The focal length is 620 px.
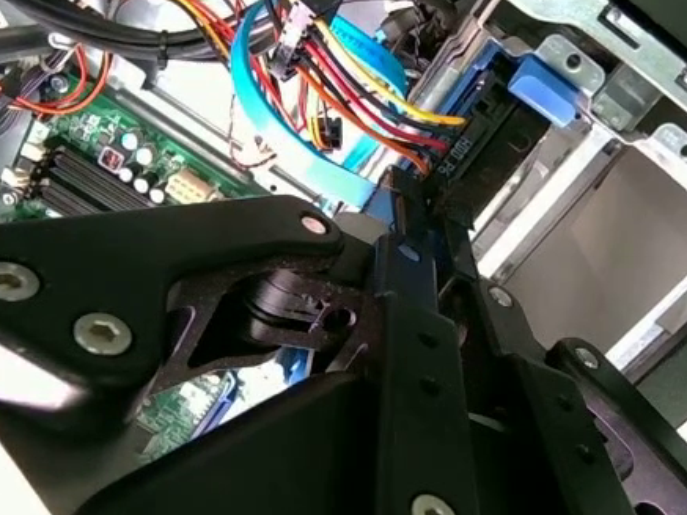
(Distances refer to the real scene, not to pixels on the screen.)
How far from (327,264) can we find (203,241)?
0.03 meters

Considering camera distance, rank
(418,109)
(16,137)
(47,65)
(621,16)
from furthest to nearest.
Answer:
(16,137) > (47,65) > (418,109) > (621,16)

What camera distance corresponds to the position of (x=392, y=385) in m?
0.08

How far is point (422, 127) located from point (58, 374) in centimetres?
10.9

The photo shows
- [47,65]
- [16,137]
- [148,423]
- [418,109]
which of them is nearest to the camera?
[418,109]

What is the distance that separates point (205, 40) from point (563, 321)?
0.600 feet

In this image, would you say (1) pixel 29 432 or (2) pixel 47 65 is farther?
(2) pixel 47 65

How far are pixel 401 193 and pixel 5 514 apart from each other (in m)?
0.10

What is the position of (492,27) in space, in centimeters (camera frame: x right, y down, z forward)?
(3.9, -5.9, 15.9)

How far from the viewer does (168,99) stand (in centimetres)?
31.8

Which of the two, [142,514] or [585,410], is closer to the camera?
[142,514]

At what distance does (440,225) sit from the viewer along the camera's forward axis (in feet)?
0.48

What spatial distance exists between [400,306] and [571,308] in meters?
0.17

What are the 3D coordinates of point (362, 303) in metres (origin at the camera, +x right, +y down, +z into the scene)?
(0.004, 0.008, 0.112)

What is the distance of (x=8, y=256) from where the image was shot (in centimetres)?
7.6

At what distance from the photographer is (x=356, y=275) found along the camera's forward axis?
0.385 ft

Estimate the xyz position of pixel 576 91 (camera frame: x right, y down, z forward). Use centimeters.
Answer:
(5.6, -4.0, 14.7)

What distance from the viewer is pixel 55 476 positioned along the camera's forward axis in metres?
0.07

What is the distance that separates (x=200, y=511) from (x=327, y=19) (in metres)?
0.12

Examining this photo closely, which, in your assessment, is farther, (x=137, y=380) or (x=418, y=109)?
(x=418, y=109)

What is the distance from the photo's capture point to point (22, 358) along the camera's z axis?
2.60 inches

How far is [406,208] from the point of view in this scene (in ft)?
0.46

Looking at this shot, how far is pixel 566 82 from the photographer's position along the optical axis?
0.480ft
